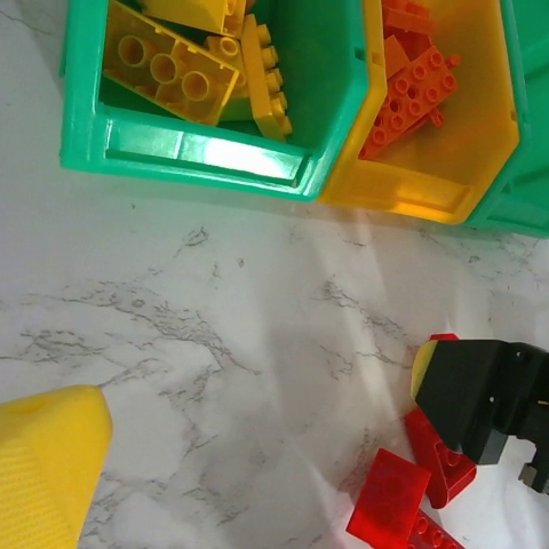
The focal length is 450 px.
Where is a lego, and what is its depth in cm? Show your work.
Location: (159, 65)
Edges: (144, 98), (177, 36)
Size in pixels = sqrt((177 - 144)**2 + (98 - 36)**2) = 70 px
Real size ~ 3.1 cm
Depth = focal length * real size / size in pixels = 450 * 3.1 / 70 = 19.9 cm
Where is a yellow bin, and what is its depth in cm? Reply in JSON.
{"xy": [426, 189], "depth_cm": 27.6}
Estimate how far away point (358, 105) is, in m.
0.210
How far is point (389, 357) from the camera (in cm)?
29.4
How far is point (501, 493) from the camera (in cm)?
33.7
